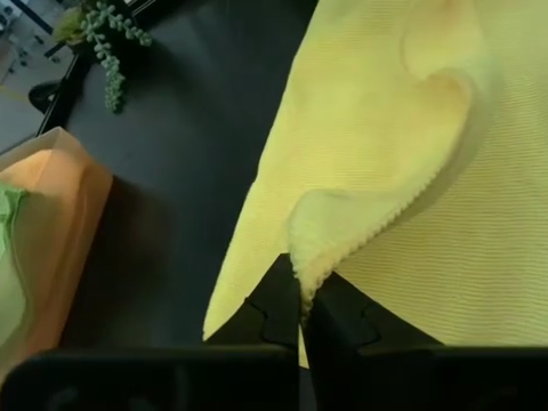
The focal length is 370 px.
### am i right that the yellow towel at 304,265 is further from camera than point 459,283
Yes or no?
No.

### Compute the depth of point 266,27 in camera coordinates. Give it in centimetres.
Depth: 36.0 centimetres.

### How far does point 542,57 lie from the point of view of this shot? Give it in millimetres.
The camera is 183 millimetres from point 542,57.

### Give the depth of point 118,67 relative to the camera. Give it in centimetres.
The camera is 48.1 centimetres from point 118,67.

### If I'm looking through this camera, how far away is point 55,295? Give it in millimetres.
It's 293 millimetres away.

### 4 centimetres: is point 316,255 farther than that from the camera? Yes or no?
Yes.

